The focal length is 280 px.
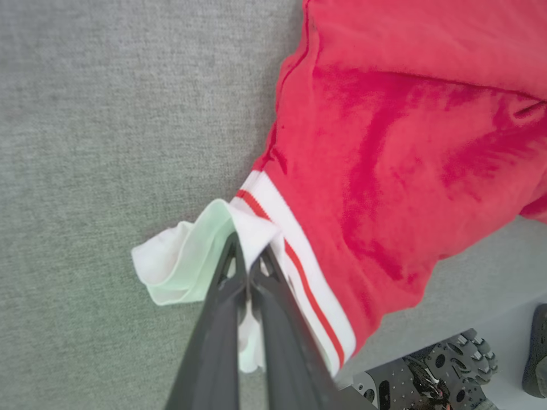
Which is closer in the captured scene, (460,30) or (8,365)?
(8,365)

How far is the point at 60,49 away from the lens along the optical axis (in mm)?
89

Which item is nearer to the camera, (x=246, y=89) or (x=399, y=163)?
(x=246, y=89)

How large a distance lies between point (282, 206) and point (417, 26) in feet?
0.36

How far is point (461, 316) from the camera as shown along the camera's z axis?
0.22m

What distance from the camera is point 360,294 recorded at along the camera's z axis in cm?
13.5

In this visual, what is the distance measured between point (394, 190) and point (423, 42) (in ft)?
0.23

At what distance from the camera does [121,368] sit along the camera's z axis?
118 millimetres

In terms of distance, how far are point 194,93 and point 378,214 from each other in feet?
0.34

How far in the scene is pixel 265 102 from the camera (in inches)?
4.60

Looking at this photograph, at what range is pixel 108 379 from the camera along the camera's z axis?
0.385 ft

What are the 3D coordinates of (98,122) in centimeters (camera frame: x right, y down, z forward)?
(-6.5, -3.1, 9.6)

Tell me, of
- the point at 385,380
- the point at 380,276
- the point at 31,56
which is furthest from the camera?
the point at 385,380

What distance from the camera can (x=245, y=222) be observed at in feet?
0.30

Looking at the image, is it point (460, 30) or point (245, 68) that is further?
point (460, 30)

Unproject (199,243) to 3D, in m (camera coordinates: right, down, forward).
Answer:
(-0.027, 0.014, 0.100)

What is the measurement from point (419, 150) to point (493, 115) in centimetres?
5.9

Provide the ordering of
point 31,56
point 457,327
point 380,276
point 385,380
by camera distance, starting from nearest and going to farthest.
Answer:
point 31,56, point 380,276, point 457,327, point 385,380

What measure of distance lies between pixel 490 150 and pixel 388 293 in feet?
0.34

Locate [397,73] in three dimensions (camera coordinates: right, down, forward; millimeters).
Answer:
(60, -64, 136)

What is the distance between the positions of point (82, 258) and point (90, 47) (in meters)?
0.08

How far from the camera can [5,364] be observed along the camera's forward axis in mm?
99

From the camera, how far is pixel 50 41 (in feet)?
0.29
